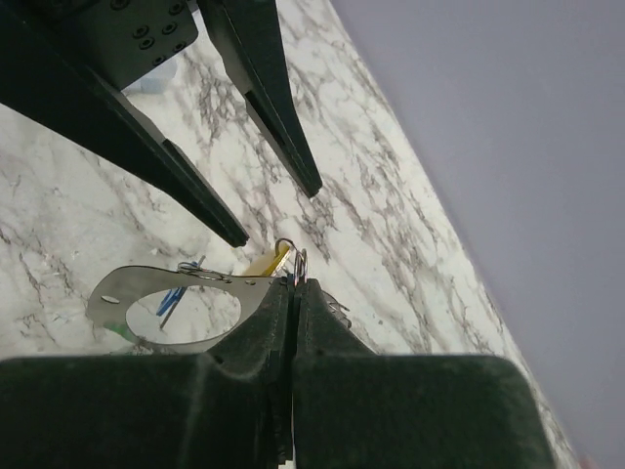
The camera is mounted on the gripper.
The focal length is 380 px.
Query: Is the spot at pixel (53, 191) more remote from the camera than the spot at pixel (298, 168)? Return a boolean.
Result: True
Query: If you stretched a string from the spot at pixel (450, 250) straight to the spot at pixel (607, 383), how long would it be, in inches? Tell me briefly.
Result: 12.2 in
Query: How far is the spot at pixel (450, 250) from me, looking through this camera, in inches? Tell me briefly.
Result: Depth: 26.2 in.
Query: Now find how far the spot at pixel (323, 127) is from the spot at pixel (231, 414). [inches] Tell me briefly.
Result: 23.0 in
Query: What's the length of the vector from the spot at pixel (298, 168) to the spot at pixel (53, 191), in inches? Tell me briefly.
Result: Straight line: 11.4 in.
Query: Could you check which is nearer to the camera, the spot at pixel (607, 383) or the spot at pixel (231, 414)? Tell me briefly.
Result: The spot at pixel (231, 414) is in front.
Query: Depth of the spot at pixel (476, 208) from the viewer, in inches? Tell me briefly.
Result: It's 26.8 in away.
